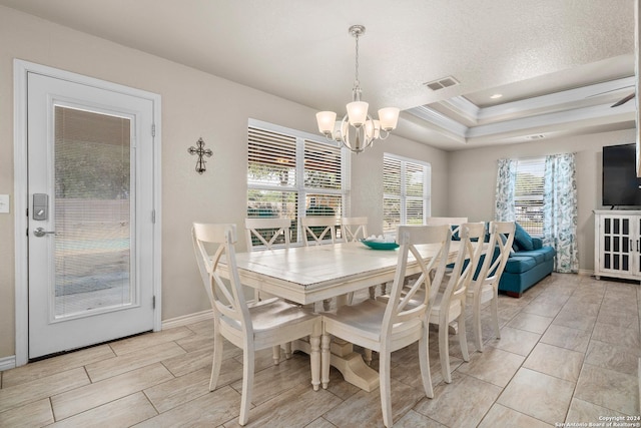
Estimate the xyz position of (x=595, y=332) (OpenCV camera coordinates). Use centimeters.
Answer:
(243, 104, 275)

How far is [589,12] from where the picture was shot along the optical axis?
213cm

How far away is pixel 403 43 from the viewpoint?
98.9 inches

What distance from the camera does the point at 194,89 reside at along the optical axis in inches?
117

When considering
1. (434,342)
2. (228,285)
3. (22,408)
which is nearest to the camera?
(22,408)

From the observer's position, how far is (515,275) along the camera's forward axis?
3.86m

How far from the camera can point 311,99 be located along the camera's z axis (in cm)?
374

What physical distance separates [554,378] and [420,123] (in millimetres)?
3687

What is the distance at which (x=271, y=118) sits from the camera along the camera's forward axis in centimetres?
360

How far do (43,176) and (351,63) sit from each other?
8.48 feet

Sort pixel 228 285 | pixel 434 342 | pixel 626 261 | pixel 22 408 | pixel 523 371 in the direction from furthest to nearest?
pixel 626 261 → pixel 228 285 → pixel 434 342 → pixel 523 371 → pixel 22 408

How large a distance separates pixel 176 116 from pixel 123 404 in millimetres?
2253

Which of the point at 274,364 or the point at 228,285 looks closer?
the point at 274,364

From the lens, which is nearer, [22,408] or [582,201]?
[22,408]

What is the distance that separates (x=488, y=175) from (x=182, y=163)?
19.3ft

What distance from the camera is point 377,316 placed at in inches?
73.9

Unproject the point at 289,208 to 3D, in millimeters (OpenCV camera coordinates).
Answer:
(-374, -61, 3822)

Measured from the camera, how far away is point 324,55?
2.70 metres

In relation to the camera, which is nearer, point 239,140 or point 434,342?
point 434,342

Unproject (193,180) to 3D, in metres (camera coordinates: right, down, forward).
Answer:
(-1.20, -0.31, 2.96)

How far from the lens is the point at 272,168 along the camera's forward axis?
364cm

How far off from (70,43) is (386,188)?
4316 millimetres

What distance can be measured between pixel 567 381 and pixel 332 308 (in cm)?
177
